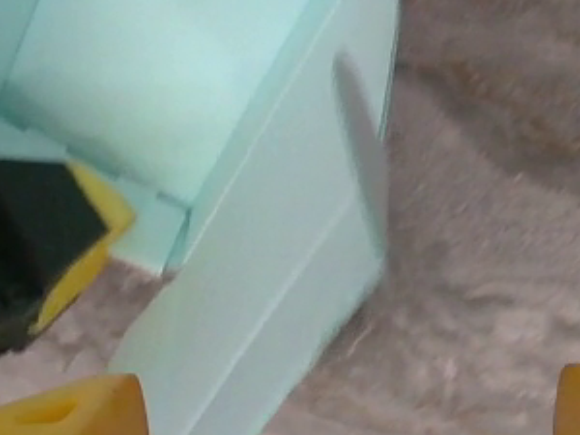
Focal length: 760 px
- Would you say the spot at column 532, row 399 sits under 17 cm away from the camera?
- No.
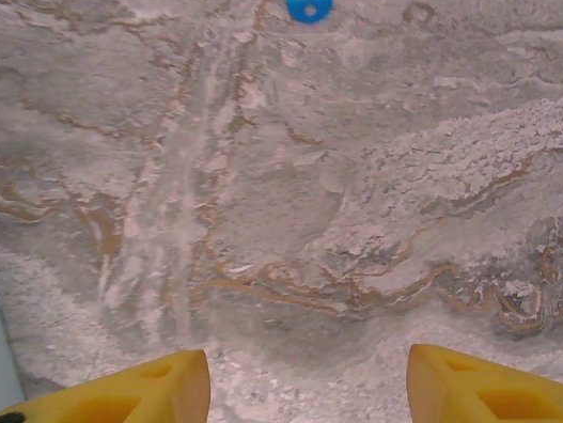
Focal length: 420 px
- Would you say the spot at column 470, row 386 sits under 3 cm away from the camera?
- No.
